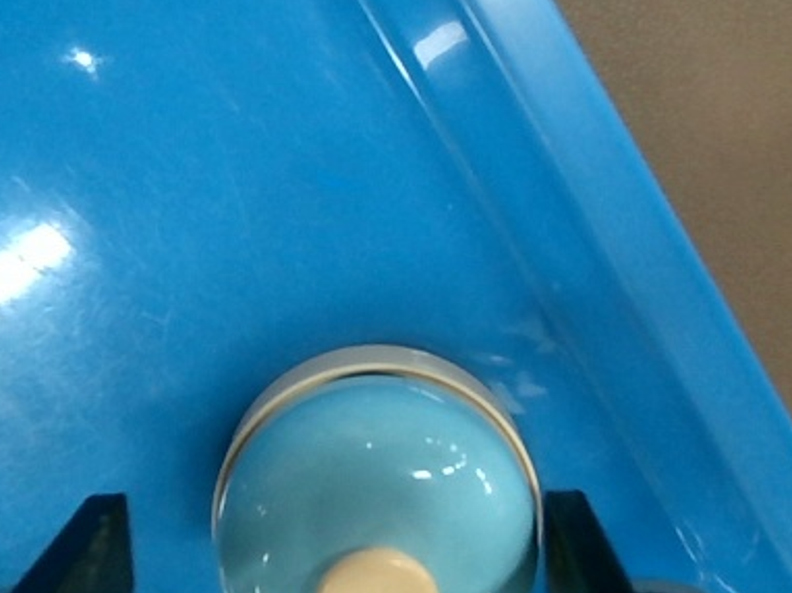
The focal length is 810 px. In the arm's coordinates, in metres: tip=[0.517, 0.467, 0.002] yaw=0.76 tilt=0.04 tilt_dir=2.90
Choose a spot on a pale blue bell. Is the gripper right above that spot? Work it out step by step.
Pale blue bell: at (374, 554)
Where the gripper would land: (335, 515)
Gap right in the picture ≈ 0.009 m
Gap up in the picture ≈ 0.011 m (measured in the arm's xy plane; from this camera angle, the point appears below the landing spot)
Picture right, in the arm's axes = (cos(yaw), sin(yaw)) = (cos(0.76), sin(0.76)) = (0.725, 0.689)
Picture up, in the arm's axes = (-sin(yaw), cos(yaw)) = (-0.689, 0.725)
Move = gap right · picture right + gap up · picture up = 0.009 · (0.725, 0.689) + 0.011 · (-0.689, 0.725) = (-0.001, 0.014) m
Target = tip + move = (0.517, 0.467) + (-0.001, 0.014) = (0.516, 0.481) m
Distance to move = √((-0.001)² + 0.014²) = 0.014 m
Lined up (within 0.02 m)? 0.014 < 0.02, so yes
